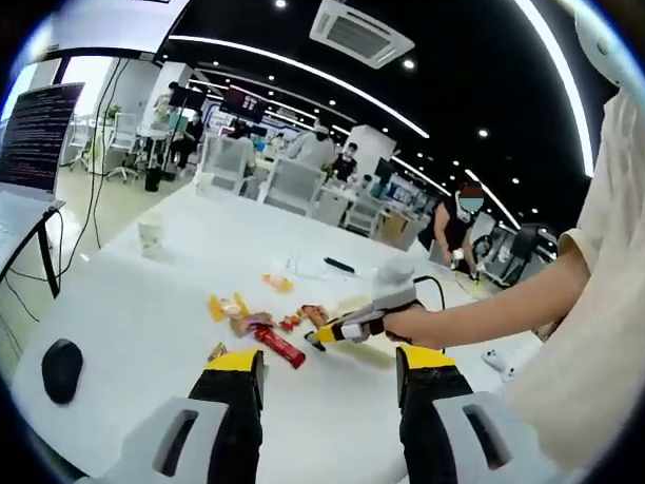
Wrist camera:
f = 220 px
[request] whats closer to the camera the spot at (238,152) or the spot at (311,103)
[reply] the spot at (238,152)
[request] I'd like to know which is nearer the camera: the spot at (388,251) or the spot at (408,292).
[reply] the spot at (408,292)
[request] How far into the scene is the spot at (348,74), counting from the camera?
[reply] 10.3ft
